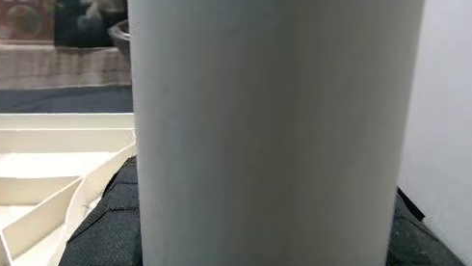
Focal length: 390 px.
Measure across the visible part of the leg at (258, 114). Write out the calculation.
Physical size ≈ 4.1 cm
Edge pixels: (135, 114), (406, 114)
Apparent size = 406 − 135 = 271 px
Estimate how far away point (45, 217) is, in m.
0.341
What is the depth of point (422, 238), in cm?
7.1
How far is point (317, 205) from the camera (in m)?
0.054
